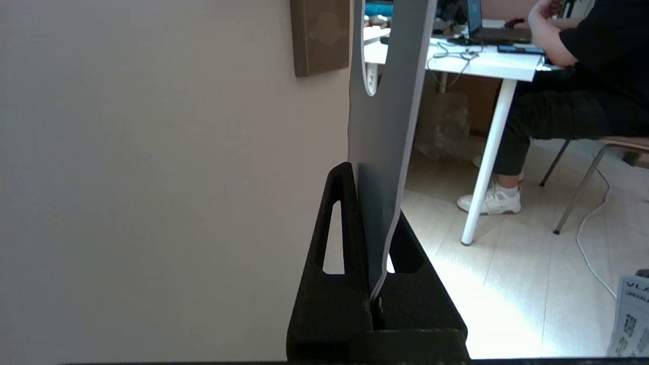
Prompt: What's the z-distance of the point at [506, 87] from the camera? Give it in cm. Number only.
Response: 101.8

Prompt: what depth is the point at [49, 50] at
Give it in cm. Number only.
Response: 23.7

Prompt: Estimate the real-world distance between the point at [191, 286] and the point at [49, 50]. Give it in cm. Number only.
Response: 28.6

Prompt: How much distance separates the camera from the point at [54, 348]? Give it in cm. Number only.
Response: 32.9

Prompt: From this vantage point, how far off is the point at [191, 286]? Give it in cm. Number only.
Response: 41.4

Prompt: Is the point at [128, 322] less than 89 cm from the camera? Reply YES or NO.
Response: YES

